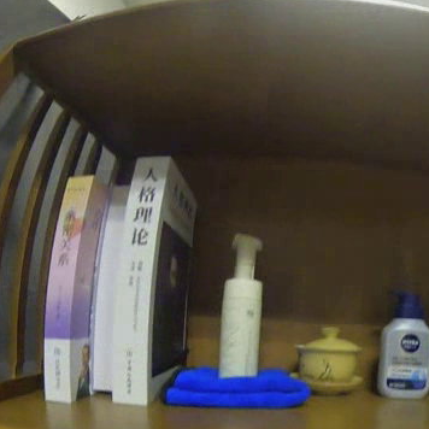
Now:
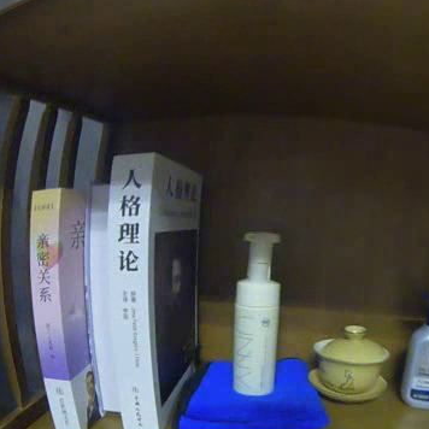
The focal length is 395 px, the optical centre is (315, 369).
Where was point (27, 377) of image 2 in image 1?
[25, 352]
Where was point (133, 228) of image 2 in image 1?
[147, 211]
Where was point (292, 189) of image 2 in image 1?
[271, 218]
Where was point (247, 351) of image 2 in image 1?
[233, 340]
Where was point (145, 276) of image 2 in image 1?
[152, 251]
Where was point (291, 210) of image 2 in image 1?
[270, 235]
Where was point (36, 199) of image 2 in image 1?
[71, 184]
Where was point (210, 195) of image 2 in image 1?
[202, 223]
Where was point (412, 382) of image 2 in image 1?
[387, 372]
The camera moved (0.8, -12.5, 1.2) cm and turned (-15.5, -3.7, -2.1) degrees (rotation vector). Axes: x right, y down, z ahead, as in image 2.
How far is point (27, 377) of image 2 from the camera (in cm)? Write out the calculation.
Match in image 1: (25, 352)
Lens distortion: too large to triangulate
Estimated depth ≈ 30.1 cm
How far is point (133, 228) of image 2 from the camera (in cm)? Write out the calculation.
Match in image 1: (147, 211)
Lens distortion: too large to triangulate
Estimated depth ≈ 25.0 cm
